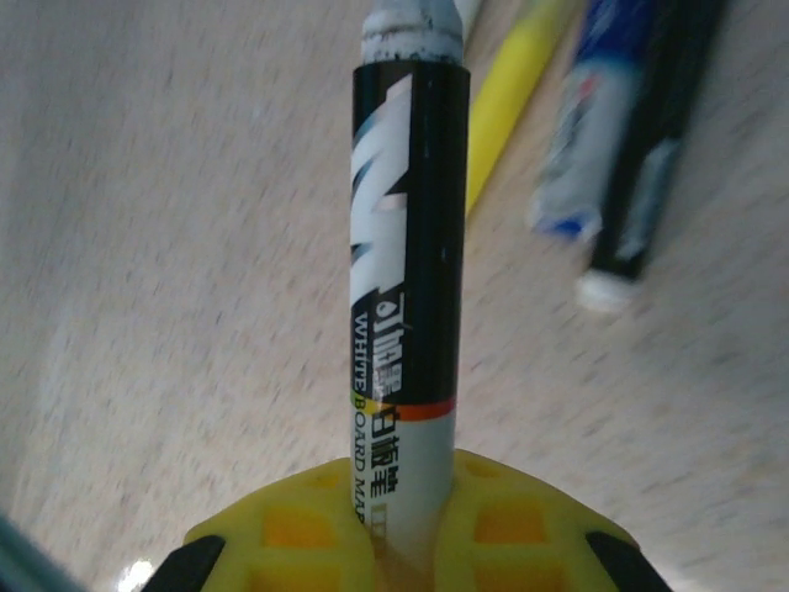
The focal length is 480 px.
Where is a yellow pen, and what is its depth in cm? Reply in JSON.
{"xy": [518, 86], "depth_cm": 14.9}
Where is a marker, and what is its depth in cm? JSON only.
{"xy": [407, 247], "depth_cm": 6.2}
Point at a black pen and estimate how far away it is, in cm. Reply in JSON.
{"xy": [654, 148], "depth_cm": 12.7}
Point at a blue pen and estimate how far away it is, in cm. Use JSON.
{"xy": [589, 136], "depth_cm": 13.1}
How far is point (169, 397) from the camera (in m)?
0.247
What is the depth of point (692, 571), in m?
0.137
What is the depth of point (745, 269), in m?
0.130
